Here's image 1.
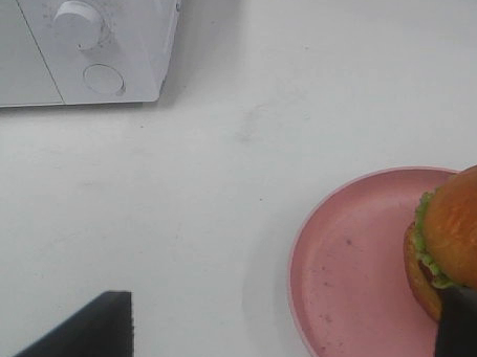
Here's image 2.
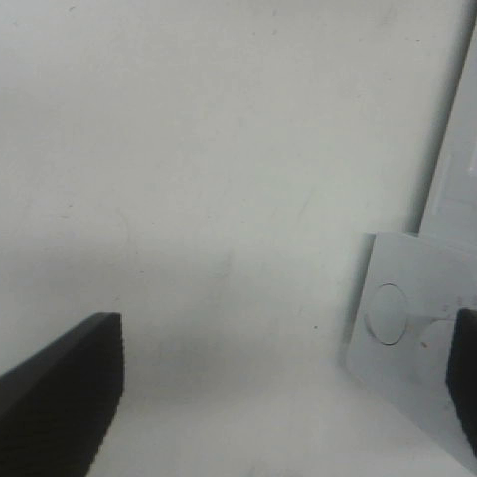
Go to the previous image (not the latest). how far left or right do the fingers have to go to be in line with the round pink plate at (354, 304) 53 mm to the right.
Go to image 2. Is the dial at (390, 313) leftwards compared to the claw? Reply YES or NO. NO.
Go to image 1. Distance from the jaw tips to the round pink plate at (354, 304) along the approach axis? Something like 218 mm.
